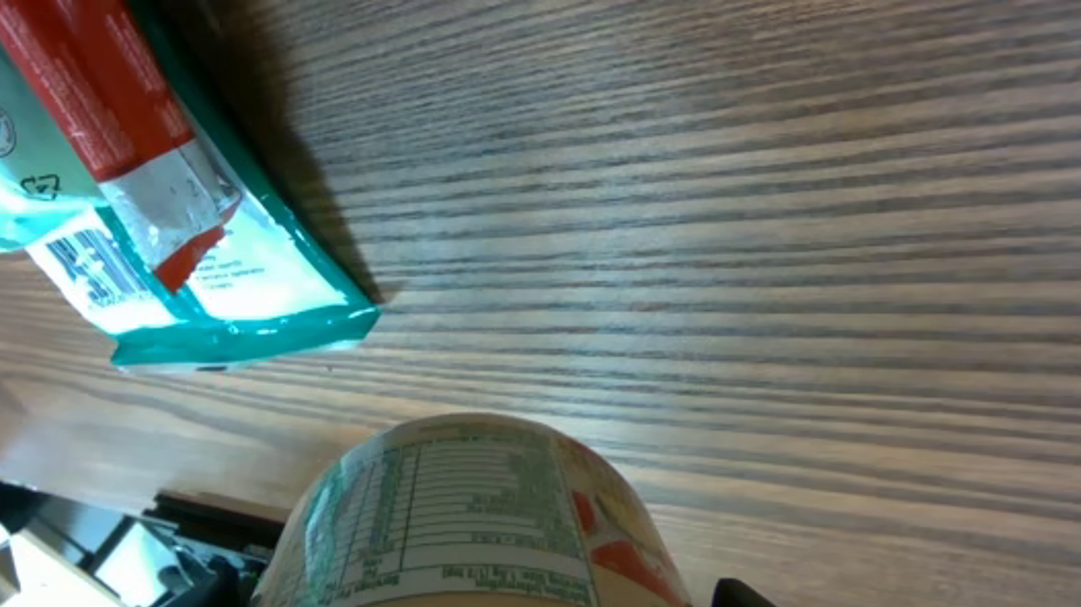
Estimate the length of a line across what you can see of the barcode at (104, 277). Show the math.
Physical size ≈ 2.9 cm
Edges: (72, 234), (122, 301)
Apparent size = √((122 − 72)² + (301 − 234)²) = 84 px
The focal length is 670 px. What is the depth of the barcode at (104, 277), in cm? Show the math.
Depth = focal length × physical size ÷ apparent size = 670 × 2.9 ÷ 84 = 23.1 cm
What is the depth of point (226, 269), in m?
0.21
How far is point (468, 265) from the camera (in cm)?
18.9
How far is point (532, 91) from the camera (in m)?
0.14
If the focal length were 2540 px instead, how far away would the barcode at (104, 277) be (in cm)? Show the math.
Depth = focal length × physical size ÷ apparent size = 2540 × 2.9 ÷ 84 = 87.7 cm
